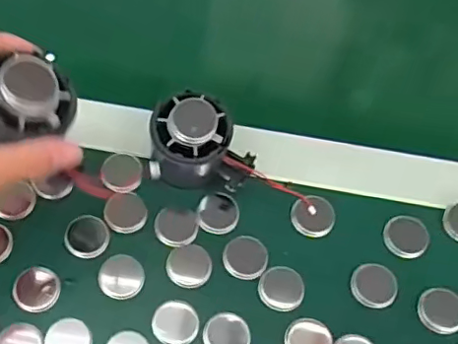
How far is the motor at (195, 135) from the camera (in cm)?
38.9
